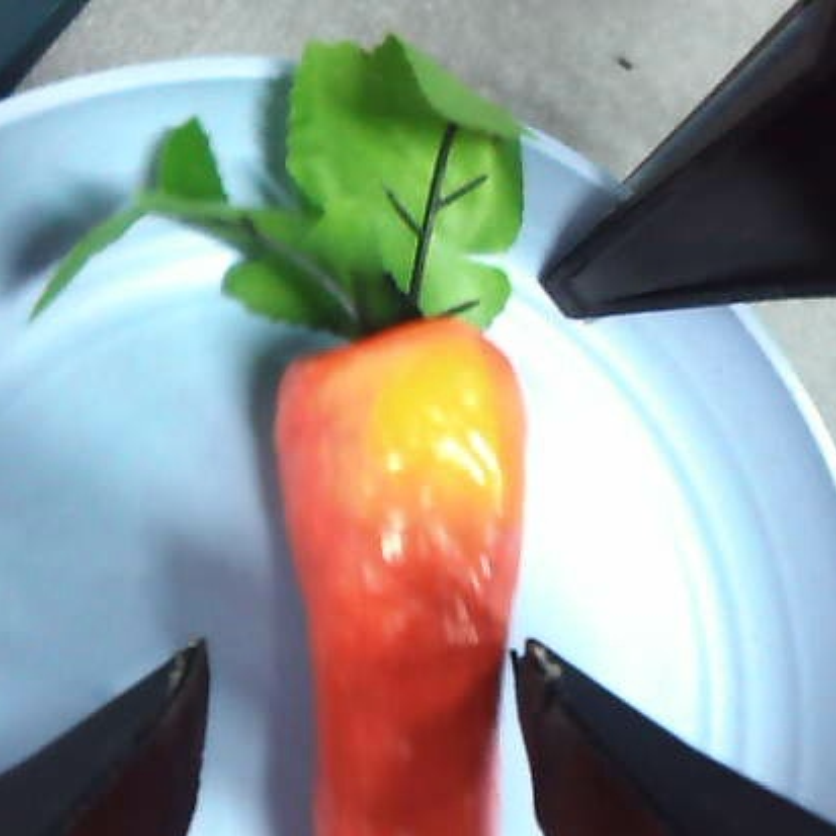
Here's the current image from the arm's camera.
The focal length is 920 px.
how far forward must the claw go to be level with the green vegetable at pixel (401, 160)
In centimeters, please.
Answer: ~7 centimeters
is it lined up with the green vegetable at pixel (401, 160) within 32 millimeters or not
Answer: no
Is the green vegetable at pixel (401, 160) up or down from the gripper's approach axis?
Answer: up
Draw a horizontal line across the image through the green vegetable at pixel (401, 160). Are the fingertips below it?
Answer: yes
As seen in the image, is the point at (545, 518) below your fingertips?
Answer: no
